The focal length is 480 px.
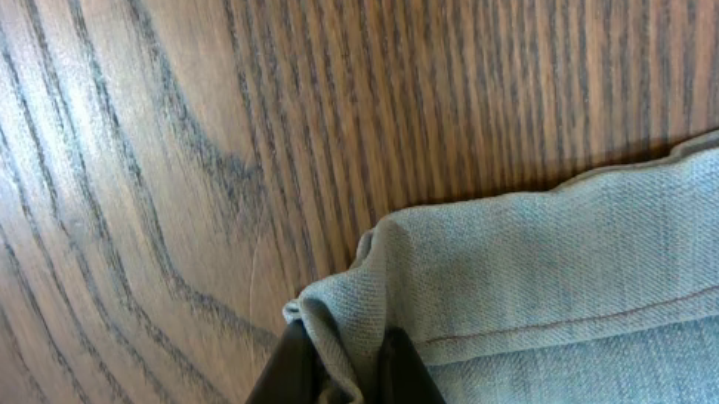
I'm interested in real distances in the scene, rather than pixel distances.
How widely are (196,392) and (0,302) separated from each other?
1.72 inches

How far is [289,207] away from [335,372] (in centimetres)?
3.1

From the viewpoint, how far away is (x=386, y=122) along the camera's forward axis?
0.285 feet

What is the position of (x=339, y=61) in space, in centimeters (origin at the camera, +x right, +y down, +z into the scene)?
(-0.4, -2.5, 8.4)

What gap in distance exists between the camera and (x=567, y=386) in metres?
0.10

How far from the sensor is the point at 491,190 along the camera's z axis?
0.301 feet

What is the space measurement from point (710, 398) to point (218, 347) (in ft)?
0.34

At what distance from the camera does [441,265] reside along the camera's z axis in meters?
0.09

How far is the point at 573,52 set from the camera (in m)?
0.09

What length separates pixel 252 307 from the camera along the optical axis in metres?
0.10

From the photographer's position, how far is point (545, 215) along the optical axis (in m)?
0.09

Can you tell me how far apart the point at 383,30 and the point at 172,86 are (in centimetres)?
3.9

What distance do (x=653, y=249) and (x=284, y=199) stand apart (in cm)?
7.0

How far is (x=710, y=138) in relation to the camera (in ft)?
0.29

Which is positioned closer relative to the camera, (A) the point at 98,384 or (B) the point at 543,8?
(B) the point at 543,8

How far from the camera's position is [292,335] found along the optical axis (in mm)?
88

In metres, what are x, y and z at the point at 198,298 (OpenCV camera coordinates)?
(-0.033, 0.019, 0.098)

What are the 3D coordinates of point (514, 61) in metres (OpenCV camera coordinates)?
(0.028, -0.025, 0.085)

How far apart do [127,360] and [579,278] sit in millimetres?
93
